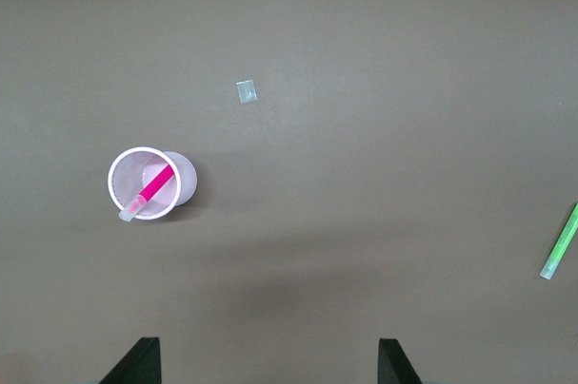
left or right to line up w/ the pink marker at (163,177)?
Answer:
left
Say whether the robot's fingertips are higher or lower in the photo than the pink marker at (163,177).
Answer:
lower
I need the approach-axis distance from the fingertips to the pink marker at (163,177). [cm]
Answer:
33.8
